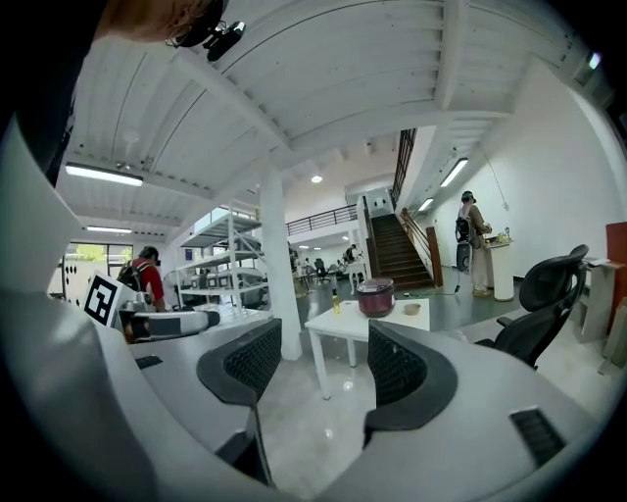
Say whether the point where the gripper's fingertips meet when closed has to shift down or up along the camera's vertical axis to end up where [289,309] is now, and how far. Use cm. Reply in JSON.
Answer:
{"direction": "down", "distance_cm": 69.4}

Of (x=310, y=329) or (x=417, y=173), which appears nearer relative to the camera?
(x=310, y=329)

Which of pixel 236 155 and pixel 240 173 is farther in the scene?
pixel 240 173

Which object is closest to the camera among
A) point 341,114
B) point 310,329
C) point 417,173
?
point 310,329

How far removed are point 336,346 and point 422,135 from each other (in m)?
3.387

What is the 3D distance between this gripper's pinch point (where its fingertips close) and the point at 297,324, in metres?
1.966

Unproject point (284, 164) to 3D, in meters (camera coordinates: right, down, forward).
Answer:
(-0.521, -1.220, 1.894)

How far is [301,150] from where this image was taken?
66.43 inches

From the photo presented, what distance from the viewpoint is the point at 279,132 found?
1.485 m

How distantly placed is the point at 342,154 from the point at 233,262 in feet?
25.144

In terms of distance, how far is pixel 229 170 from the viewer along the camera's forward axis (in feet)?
6.651

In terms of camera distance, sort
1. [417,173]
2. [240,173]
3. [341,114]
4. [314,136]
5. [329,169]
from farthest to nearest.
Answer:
1. [329,169]
2. [417,173]
3. [240,173]
4. [314,136]
5. [341,114]

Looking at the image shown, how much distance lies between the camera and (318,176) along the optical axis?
22.006 ft

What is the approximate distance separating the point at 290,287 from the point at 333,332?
43.17 inches

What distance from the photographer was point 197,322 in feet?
0.419

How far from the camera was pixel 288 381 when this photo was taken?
1242 mm

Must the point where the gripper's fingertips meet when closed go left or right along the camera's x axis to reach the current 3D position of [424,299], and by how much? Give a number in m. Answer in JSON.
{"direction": "right", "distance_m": 0.834}

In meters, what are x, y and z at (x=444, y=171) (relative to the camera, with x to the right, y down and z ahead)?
(2.898, -1.863, 2.631)

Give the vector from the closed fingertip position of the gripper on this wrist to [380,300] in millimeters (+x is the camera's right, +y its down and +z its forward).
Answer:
(374, 259, 746)

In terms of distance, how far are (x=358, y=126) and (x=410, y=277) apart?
3.202m

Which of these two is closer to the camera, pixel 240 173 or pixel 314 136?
pixel 314 136

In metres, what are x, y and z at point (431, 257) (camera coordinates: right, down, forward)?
(2.329, 0.155, 2.700)

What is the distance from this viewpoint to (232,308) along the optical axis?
2103 mm

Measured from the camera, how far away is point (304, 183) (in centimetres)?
815.0

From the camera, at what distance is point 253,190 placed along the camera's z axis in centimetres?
679.8

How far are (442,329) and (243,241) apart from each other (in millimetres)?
2453

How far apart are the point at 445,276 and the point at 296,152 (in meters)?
4.297
